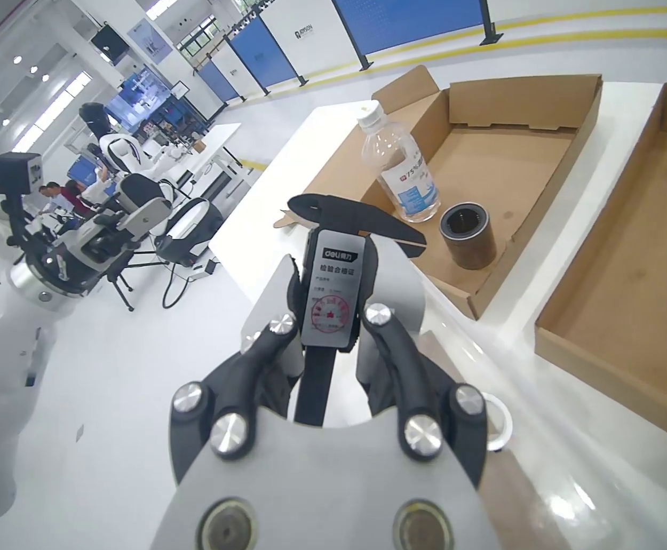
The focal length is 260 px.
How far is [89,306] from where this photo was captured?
3.894 metres

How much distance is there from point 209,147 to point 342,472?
277.6cm

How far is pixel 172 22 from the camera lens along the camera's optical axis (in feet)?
14.237

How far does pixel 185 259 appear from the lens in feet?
7.783

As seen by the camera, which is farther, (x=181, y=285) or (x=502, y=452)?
(x=181, y=285)

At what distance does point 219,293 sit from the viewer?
205.7cm

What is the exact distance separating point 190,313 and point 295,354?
239.8cm

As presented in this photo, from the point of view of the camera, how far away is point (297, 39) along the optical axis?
3161 mm

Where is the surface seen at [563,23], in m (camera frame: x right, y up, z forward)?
(1.534, 1.669, 1.415)

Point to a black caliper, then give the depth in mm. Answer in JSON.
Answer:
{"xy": [360, 218], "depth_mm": 120}

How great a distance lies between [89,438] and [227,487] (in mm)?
3318

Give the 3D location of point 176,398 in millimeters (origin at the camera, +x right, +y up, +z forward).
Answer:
(-43, -34, 70)

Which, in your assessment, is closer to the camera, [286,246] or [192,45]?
[286,246]

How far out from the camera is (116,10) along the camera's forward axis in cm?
367.8

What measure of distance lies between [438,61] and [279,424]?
282.4cm

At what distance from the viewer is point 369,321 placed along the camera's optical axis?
8.5cm

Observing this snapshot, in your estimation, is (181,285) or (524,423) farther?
(181,285)

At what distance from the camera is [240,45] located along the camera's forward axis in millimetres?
3827
